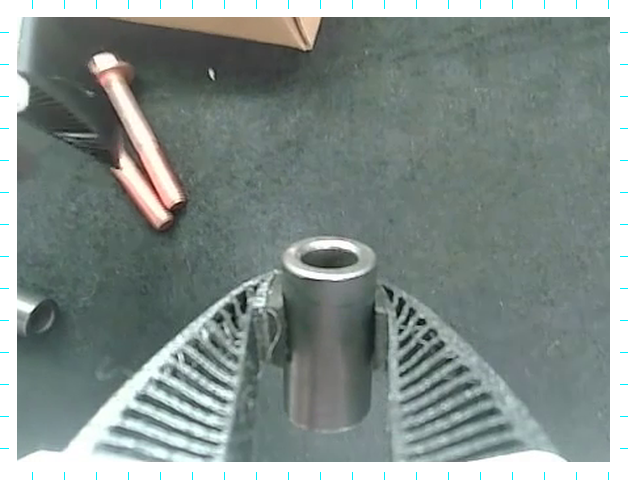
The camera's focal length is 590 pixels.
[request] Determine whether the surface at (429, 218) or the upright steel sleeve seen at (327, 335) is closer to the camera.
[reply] the upright steel sleeve seen at (327, 335)
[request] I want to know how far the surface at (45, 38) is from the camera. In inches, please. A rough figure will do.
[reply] roughly 7 inches
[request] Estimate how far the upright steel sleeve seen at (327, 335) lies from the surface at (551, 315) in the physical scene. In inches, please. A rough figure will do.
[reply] roughly 5 inches
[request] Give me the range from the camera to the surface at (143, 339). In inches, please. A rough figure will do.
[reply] roughly 10 inches
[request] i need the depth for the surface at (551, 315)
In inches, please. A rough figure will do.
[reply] roughly 9 inches
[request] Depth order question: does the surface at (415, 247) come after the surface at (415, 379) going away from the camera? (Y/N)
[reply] Y
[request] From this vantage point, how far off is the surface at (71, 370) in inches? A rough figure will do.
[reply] roughly 10 inches
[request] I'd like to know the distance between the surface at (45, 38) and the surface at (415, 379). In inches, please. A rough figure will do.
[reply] roughly 6 inches
